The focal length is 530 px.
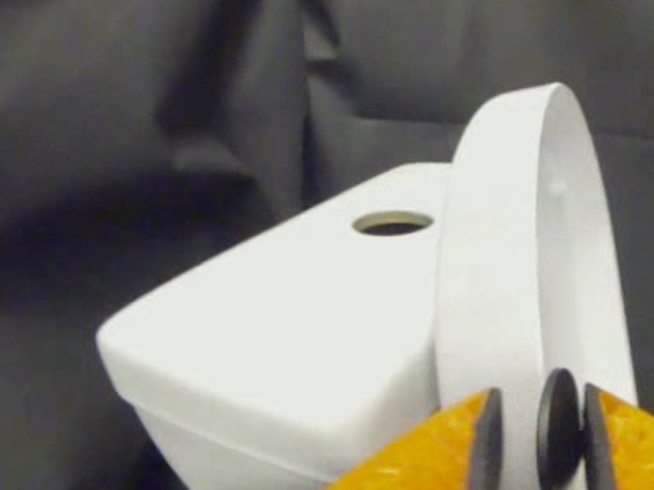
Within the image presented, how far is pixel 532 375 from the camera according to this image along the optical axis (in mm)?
122

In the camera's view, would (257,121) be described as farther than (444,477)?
Yes

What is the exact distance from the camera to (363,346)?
16.8 centimetres

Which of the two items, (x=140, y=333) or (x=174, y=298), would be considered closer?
(x=140, y=333)

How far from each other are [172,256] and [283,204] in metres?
0.121

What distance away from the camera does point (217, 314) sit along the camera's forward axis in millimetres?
193

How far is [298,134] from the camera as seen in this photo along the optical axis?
0.498 m

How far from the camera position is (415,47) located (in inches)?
20.99

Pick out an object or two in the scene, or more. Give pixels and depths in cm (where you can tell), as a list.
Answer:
- glossy white toilet lid (529, 269)
- tank (288, 334): 17.8 cm

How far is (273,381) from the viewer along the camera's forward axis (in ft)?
0.502

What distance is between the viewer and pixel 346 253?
0.818 ft

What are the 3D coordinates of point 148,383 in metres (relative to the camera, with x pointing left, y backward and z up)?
(0.066, -0.169, -0.053)

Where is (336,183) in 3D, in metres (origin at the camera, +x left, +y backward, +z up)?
(-0.010, -0.578, 0.075)

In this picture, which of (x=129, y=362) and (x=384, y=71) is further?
(x=384, y=71)

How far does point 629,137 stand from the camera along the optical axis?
20.83 inches

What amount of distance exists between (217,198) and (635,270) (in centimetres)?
51.7

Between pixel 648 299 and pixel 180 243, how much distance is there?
22.78 inches

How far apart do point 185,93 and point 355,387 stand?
12.77 inches
